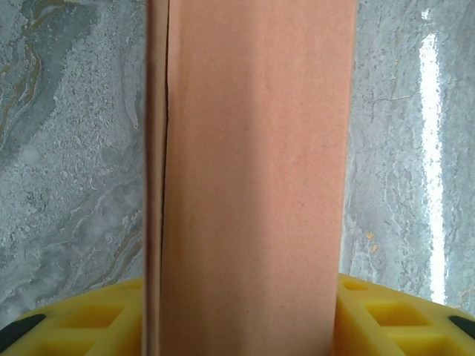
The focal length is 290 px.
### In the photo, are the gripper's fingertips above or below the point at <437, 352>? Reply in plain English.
In the photo, the gripper's fingertips are above the point at <437, 352>.

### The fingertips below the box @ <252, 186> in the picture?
Yes.

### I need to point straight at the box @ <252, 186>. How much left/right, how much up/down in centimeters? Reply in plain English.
Move 0.1 centimeters right and 4.5 centimeters up.

